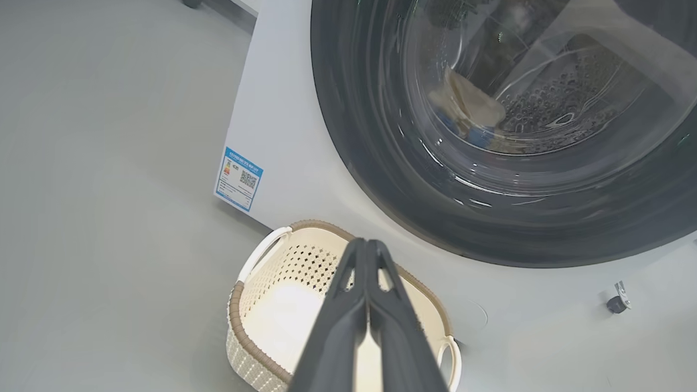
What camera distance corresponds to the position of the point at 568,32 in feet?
0.944

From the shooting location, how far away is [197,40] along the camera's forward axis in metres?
0.829

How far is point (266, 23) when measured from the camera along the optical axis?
34.2 cm

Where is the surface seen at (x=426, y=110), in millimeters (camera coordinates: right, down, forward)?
(89, -96, 363)

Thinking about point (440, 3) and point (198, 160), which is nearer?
point (440, 3)

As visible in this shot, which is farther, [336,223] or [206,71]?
[206,71]

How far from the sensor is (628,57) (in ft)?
0.918

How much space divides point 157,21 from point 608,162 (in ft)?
3.200

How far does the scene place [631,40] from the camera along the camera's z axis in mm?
271

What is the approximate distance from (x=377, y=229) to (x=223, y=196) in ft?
0.827

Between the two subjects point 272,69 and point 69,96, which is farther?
point 69,96

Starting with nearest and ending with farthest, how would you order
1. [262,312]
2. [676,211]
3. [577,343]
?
[676,211], [262,312], [577,343]

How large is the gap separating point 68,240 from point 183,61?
1.636 ft

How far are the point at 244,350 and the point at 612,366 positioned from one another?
0.928 meters

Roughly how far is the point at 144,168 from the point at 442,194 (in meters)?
0.466

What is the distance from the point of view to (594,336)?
81.8 centimetres

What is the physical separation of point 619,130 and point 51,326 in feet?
2.106

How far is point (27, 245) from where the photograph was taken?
1.276ft

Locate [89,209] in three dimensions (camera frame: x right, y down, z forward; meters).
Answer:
(-0.355, 0.019, 0.450)

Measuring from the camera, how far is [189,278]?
0.455 meters

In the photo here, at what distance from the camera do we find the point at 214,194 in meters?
0.557

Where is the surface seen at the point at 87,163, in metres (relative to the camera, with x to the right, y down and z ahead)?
(-0.391, -0.049, 0.490)

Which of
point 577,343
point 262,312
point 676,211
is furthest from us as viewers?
point 577,343
